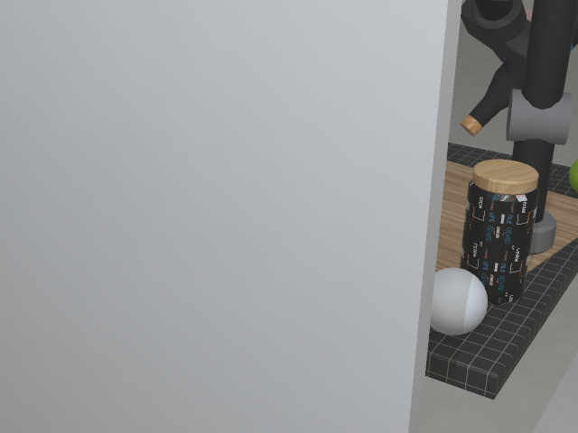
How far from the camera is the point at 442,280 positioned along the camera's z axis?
0.79 metres

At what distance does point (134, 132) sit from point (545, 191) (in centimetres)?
57.1

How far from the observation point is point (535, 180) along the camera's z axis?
32.16 inches

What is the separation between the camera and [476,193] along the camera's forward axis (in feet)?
2.72

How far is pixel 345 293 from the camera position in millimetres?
516

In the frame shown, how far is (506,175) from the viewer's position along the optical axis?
32.33 inches

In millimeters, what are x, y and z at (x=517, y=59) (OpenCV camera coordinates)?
(307, -211, 1102)

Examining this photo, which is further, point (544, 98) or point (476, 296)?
point (544, 98)

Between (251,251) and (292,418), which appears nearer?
(251,251)

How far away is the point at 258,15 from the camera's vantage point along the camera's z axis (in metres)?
0.48

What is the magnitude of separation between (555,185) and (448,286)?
1.542 feet

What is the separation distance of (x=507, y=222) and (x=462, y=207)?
0.919ft

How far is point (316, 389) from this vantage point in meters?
0.56

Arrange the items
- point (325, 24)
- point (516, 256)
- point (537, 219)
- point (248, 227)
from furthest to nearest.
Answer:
point (537, 219) > point (516, 256) > point (248, 227) > point (325, 24)

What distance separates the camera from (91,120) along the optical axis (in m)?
0.58

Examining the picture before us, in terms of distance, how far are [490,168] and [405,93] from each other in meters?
0.42

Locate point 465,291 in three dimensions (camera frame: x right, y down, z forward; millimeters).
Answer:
(168, 72, 781)
